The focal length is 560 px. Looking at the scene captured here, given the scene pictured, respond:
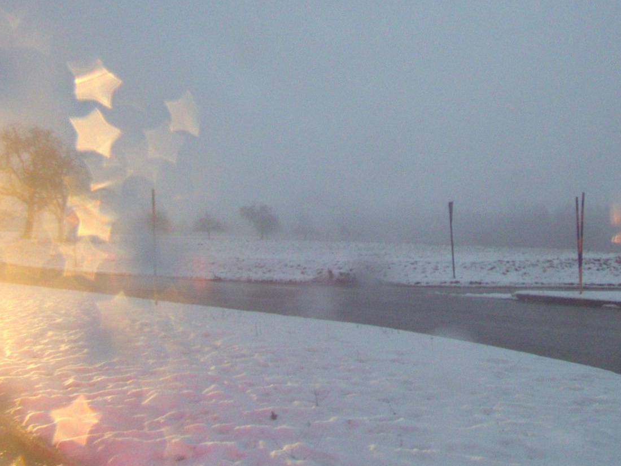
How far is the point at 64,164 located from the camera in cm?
4259

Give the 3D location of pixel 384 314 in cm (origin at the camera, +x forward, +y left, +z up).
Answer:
(1090, -145, -154)

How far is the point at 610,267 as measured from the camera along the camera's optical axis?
2381 centimetres

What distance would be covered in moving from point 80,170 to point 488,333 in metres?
40.8

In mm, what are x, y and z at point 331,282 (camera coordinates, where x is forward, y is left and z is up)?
(19974, -797, -1692)

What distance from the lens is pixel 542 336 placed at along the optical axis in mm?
8138

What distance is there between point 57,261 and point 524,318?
103ft

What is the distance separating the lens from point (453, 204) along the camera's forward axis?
20.6 metres

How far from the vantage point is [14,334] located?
8.34m

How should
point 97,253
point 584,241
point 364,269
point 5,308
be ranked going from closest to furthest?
point 5,308 < point 584,241 < point 364,269 < point 97,253

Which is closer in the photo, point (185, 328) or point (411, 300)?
point (185, 328)

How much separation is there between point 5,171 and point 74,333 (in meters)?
46.0

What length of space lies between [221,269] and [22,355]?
18.3 metres

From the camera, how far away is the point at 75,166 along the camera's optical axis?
143ft

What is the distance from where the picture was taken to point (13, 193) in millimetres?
48394

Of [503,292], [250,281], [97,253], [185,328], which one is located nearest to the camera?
[185,328]

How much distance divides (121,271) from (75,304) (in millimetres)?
18246

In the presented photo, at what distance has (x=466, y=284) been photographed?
19242 mm

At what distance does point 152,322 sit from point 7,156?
4407cm

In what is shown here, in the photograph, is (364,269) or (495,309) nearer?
(495,309)

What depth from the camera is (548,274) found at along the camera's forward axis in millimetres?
22313

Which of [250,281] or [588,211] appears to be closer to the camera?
[588,211]

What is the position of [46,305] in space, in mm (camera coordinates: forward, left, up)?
(11531, 5173, -1401)
